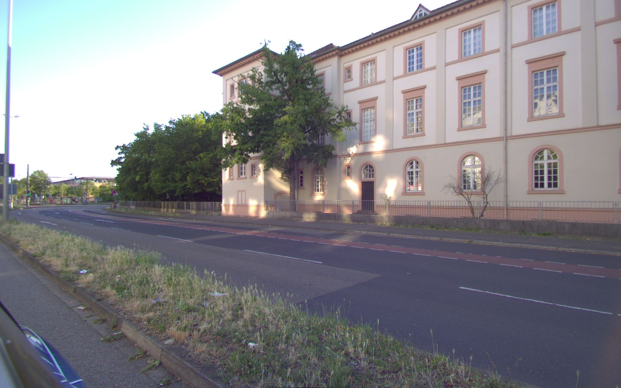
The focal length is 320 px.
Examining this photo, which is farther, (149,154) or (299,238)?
(149,154)

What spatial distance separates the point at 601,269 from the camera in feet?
23.6

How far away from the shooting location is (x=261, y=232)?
15.9 meters

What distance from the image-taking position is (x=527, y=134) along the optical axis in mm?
17096

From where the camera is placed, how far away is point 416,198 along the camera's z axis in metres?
21.2

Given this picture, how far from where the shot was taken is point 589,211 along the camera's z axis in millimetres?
15352

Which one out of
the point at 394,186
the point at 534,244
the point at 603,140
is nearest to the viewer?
the point at 534,244

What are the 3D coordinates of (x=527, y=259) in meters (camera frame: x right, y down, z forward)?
(5.88, 1.71, 8.57)

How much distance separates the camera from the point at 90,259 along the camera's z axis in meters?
6.50

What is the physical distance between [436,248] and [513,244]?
9.96ft

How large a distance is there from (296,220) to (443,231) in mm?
10459

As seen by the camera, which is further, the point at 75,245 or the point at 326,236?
the point at 326,236

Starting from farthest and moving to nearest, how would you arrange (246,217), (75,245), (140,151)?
1. (140,151)
2. (246,217)
3. (75,245)

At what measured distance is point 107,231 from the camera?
1549cm

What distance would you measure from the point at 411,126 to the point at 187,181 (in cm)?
2165

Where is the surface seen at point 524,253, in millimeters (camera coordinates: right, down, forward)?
(6577, 1777, 9703)

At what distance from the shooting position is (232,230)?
16.9 metres

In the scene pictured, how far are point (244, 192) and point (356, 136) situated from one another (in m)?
10.1

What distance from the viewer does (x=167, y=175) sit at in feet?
121

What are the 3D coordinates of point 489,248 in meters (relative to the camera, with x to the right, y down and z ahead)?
(6.06, 1.79, 10.62)

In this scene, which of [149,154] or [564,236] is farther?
[149,154]

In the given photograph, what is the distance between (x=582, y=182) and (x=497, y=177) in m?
3.60

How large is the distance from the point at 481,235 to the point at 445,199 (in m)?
6.73
